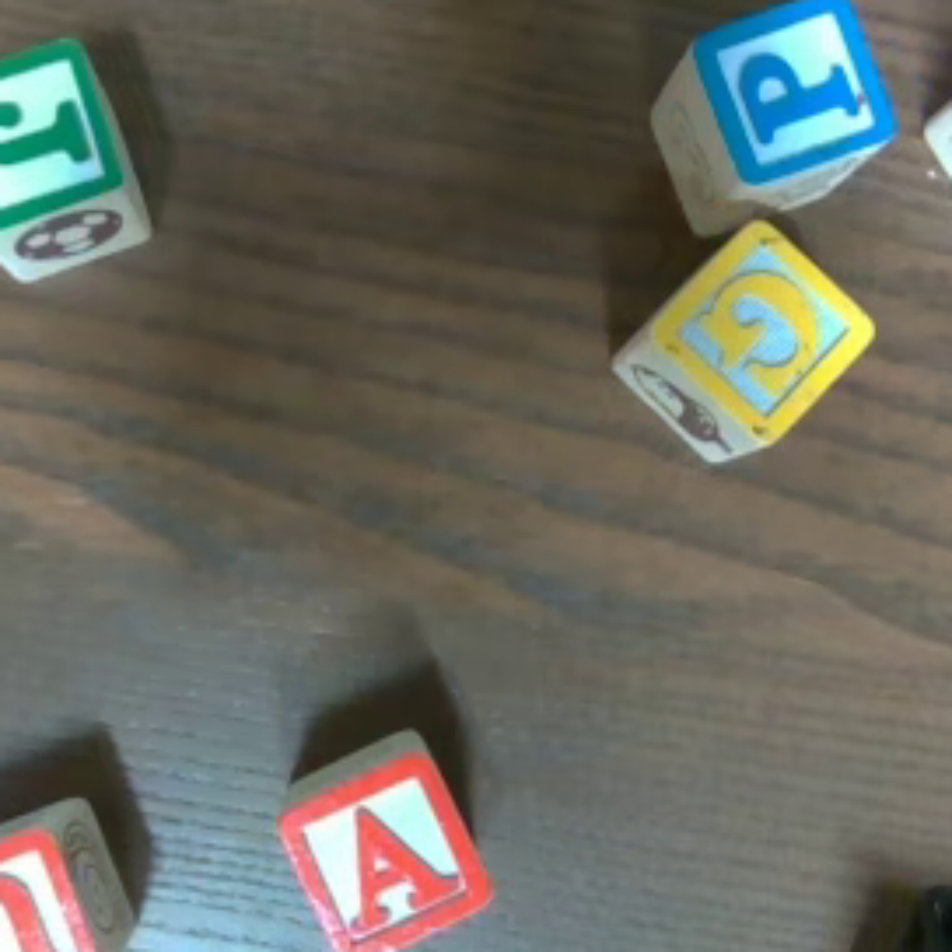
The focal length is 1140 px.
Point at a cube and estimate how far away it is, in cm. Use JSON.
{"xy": [376, 866], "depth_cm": 19.8}
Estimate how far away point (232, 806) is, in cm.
22.9
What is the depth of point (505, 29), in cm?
23.3
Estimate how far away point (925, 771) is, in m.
0.23
